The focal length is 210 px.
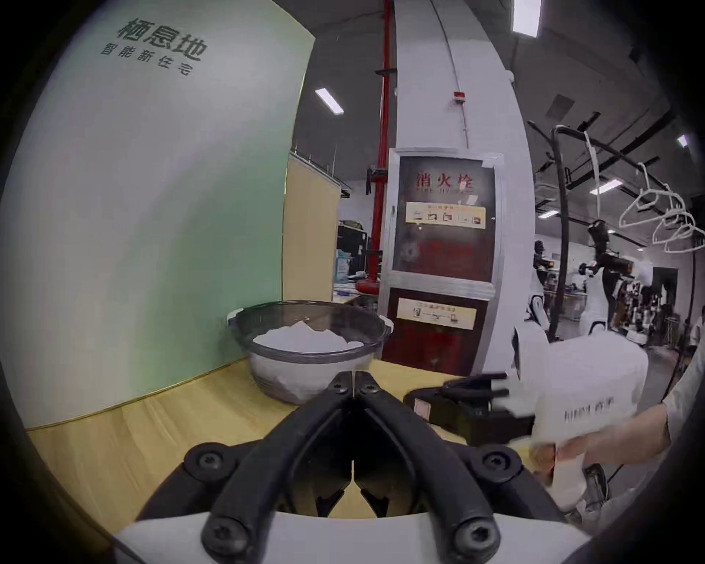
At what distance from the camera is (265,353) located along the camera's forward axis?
0.310 m

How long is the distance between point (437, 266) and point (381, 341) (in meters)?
0.828

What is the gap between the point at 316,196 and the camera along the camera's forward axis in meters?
0.834

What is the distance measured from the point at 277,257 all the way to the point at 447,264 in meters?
0.874

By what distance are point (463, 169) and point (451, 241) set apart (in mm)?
436

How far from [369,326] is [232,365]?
0.390 m

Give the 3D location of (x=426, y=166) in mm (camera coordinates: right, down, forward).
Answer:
(428, -676, 1052)

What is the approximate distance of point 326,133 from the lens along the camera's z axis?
5.621m

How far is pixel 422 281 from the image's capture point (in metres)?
1.131

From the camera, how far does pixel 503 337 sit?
1.159 meters

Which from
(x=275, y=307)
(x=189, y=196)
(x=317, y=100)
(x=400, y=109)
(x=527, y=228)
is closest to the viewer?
(x=189, y=196)

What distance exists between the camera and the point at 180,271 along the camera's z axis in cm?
35.1

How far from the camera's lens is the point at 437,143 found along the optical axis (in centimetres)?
119.4

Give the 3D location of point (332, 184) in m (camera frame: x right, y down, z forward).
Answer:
(-0.098, -0.477, 0.939)

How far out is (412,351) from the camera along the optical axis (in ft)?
3.911

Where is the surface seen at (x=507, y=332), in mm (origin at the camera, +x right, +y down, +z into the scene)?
(1055, 341, 1145)

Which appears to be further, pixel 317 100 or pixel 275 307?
pixel 317 100

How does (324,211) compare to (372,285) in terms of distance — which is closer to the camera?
(324,211)

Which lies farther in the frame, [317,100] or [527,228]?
[317,100]

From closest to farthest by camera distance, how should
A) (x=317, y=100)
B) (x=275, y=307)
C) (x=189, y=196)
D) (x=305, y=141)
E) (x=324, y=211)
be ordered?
(x=189, y=196) → (x=275, y=307) → (x=324, y=211) → (x=317, y=100) → (x=305, y=141)

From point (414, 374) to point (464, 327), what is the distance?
696 millimetres

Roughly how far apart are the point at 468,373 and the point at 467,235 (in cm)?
80.8

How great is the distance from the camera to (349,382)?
0.095 m
